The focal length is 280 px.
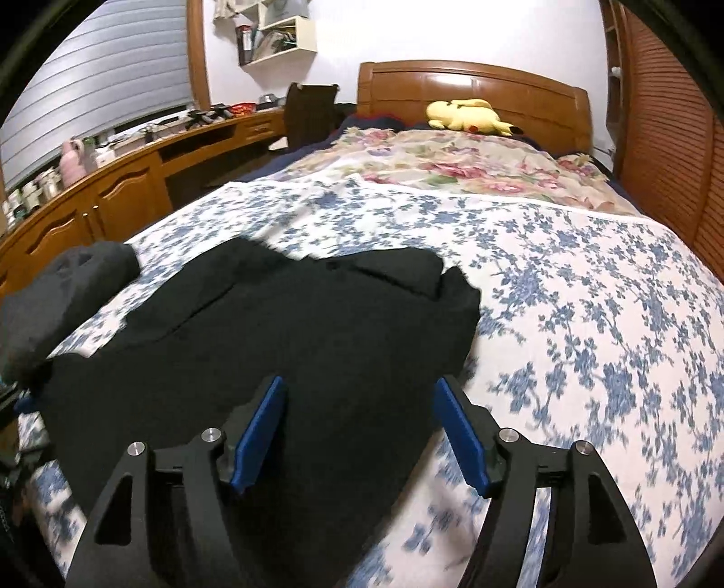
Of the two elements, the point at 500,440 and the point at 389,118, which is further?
the point at 389,118

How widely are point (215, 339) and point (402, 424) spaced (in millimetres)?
117

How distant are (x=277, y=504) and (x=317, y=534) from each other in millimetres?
21

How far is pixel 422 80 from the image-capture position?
1234 mm

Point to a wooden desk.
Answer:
(113, 190)

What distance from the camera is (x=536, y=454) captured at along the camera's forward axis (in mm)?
63

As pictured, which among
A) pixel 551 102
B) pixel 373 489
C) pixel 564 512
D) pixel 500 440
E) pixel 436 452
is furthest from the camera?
pixel 551 102

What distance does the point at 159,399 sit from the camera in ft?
0.398

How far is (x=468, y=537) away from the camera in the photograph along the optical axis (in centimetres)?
11.0

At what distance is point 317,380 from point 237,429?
5.9cm

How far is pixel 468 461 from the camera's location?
74mm

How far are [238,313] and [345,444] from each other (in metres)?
0.109

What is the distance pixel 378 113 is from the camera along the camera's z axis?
1390mm

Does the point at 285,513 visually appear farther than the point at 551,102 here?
No

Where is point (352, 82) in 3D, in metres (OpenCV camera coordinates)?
(-0.062, -1.405, 1.338)

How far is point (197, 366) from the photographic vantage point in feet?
0.463

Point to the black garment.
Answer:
[272, 326]

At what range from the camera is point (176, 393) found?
0.126 meters

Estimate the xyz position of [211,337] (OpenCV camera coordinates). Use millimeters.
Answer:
(-92, 15, 157)
